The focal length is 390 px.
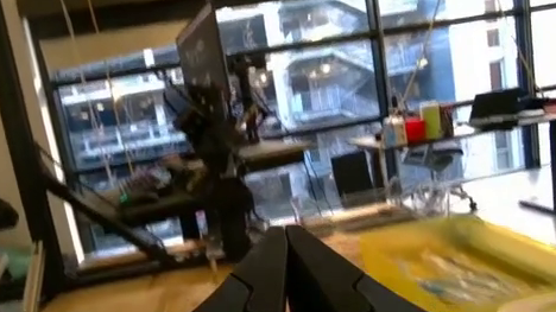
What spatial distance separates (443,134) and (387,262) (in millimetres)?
2179

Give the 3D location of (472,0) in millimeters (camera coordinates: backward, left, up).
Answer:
(-4233, -2033, 1632)

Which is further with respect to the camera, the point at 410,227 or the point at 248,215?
the point at 248,215

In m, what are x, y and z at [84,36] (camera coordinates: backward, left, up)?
(-3.468, 1.781, 1.105)

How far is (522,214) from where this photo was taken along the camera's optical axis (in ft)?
10.453

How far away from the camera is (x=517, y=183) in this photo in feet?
12.935

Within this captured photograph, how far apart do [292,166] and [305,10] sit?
9.818ft

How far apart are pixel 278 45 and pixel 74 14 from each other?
1931 mm

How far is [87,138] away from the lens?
3.566 metres

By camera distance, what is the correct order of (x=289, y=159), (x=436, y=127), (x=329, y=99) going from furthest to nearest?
(x=329, y=99)
(x=436, y=127)
(x=289, y=159)

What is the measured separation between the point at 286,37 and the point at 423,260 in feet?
11.774

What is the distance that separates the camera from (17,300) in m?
0.694

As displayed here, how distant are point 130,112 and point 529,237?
358.3 centimetres

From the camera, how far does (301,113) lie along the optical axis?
13.305 ft

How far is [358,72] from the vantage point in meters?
4.099

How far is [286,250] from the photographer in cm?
8.6

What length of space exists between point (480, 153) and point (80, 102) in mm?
4093

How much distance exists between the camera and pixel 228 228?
2.453ft

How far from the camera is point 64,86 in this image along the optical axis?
348.8 centimetres

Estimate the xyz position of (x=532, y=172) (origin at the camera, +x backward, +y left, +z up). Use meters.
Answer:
(-4.184, -2.668, -0.180)

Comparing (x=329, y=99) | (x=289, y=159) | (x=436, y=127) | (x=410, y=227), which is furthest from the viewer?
(x=329, y=99)

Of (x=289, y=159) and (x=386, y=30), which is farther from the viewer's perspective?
(x=386, y=30)

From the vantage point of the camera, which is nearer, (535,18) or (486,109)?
(486,109)
